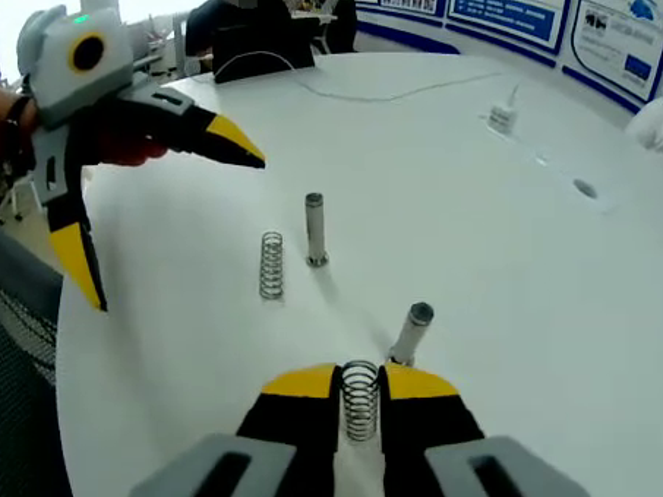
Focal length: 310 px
Q: Can you see whether the spot at (161, 230) or the spot at (385, 15) is farther from the camera?
A: The spot at (385, 15).
Q: the spot at (425, 72) further from lens than the spot at (400, 47)
A: No.
Q: Give the depth of the spot at (612, 198) relative to the camera. Use centimeters.
A: 30 cm.
Q: Can you tell how far the spot at (482, 51) is from the camera in centimeters?
A: 199 cm.
